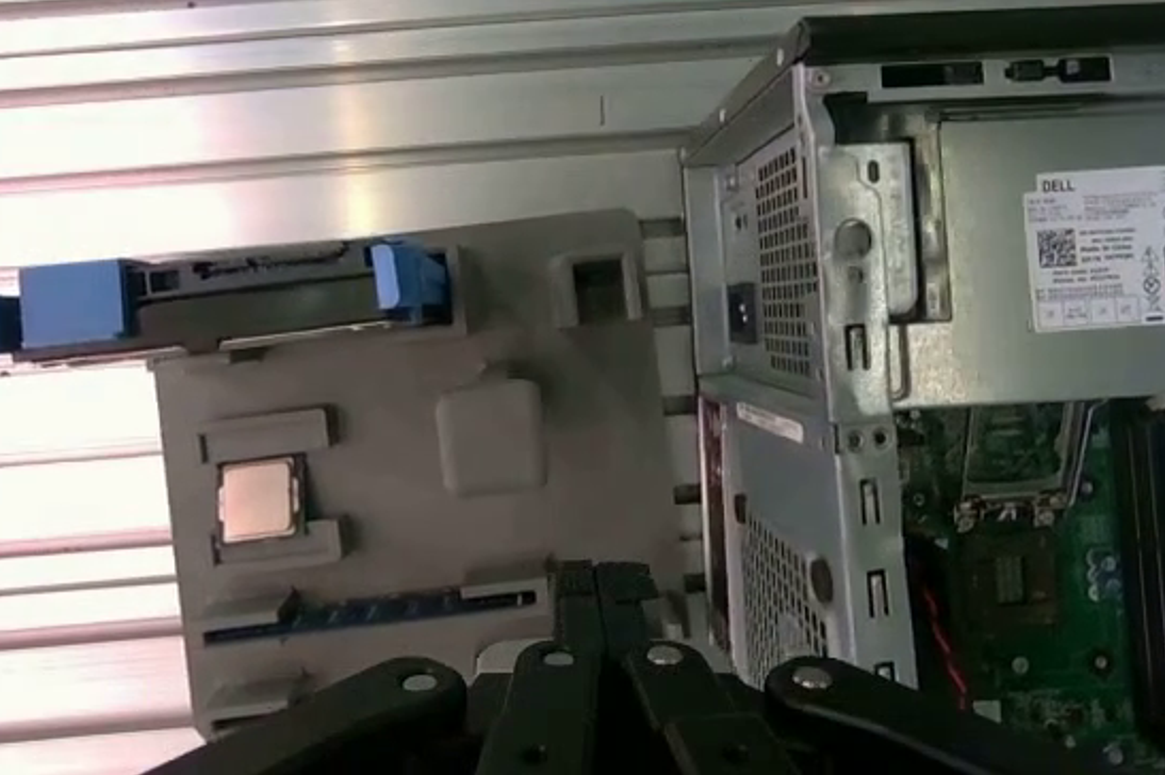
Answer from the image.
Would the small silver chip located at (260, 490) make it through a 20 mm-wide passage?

No

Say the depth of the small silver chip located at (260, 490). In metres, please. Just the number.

0.356

